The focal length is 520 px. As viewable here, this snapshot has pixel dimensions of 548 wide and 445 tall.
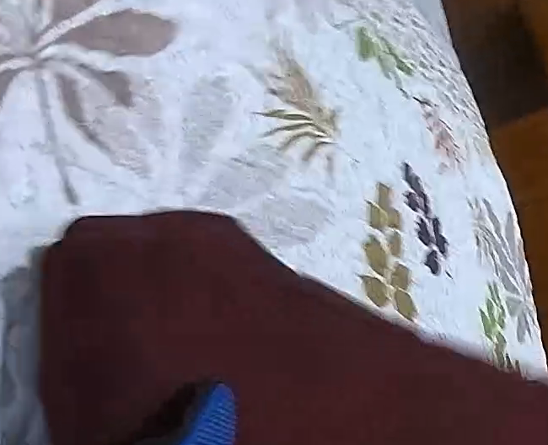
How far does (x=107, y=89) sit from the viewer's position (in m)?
0.197

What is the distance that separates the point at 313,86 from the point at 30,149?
0.660 feet

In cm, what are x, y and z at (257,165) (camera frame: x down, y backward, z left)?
(-2.8, -25.5, 0.9)

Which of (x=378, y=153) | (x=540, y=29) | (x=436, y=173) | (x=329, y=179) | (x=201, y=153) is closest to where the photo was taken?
(x=201, y=153)

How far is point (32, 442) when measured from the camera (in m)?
0.127

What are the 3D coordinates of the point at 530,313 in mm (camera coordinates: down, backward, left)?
(112, -567, -309)

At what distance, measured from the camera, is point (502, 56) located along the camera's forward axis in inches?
71.12

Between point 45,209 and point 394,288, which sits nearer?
point 45,209

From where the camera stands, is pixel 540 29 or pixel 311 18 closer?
pixel 311 18

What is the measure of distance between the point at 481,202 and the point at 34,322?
483 mm

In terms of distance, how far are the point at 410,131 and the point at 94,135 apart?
0.993ft

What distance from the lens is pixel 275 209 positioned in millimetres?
254

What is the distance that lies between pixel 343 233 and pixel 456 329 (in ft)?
0.476

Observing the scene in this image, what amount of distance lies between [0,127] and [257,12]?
19.2 centimetres

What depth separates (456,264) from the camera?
1.347ft

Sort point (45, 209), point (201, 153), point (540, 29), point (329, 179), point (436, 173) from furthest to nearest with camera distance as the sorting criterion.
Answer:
point (540, 29)
point (436, 173)
point (329, 179)
point (201, 153)
point (45, 209)

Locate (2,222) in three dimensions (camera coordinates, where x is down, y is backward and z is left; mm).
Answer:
(-1, -143, 84)

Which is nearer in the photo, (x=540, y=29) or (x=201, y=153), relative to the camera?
(x=201, y=153)

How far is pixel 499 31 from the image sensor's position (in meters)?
1.837

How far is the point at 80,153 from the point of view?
17.9cm

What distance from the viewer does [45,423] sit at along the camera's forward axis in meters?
0.124

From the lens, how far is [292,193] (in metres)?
0.270

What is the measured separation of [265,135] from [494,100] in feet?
5.742
